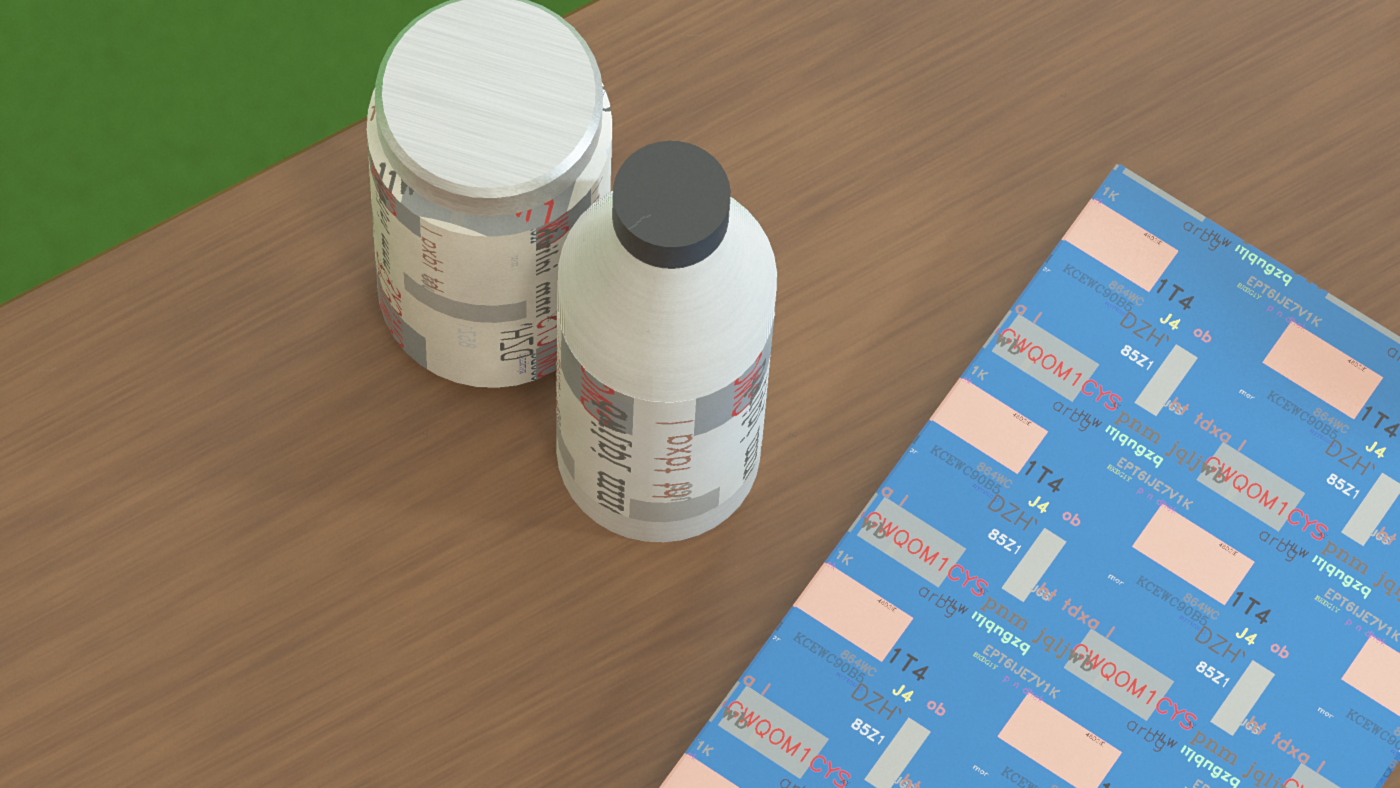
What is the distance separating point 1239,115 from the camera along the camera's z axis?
5.102ft

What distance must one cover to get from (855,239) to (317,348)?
0.516ft

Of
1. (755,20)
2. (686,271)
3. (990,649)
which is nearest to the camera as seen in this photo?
(686,271)

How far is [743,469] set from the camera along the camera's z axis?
1.477 m

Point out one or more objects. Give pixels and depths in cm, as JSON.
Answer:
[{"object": "bottle", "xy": [663, 348], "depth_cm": 138.5}]

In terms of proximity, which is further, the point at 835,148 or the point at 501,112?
the point at 835,148

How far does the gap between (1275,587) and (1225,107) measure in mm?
161

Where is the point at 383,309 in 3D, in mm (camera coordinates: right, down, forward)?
(-89, -24, 1509)

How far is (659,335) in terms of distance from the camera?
138.3cm

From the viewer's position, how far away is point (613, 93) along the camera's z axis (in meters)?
1.552

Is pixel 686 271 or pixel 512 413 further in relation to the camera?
pixel 512 413

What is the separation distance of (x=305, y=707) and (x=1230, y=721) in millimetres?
253

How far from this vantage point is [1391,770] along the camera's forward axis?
1.474m

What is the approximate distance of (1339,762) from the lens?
4.759 feet

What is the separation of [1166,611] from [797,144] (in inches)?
7.23

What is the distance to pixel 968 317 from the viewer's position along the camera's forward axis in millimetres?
1527

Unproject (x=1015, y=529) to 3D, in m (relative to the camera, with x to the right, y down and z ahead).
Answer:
(0.087, 0.037, 1.475)

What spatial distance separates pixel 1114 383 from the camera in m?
1.494
